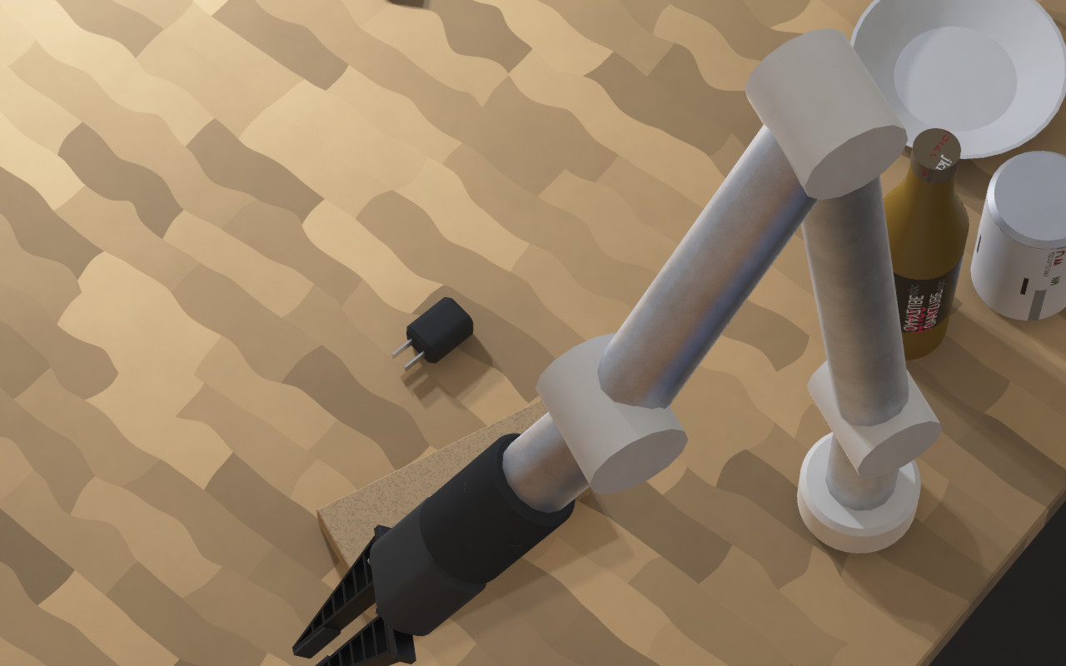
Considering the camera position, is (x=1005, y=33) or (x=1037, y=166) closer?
(x=1037, y=166)

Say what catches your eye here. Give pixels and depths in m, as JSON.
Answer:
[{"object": "plug", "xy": [437, 332], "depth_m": 2.316}, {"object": "bottle", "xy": [927, 241], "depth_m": 2.195}]

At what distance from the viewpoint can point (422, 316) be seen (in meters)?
2.323

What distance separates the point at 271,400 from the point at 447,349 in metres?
0.123

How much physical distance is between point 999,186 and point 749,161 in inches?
20.24

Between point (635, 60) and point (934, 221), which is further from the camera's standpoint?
point (635, 60)

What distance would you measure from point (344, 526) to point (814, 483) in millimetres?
308

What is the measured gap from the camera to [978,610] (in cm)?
307.1

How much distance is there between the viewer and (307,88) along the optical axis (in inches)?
95.72

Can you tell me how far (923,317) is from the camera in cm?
227.6

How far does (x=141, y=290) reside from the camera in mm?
2358

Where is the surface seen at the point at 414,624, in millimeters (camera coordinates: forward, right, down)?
(1984, -68, 168)

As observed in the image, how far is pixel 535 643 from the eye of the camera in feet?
7.342

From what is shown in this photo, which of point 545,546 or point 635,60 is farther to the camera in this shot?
point 635,60

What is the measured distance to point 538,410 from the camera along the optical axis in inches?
90.12

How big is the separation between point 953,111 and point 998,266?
0.166m

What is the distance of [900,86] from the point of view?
2425 millimetres

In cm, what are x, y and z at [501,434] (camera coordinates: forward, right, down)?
(228.1, -2.1, 6.7)
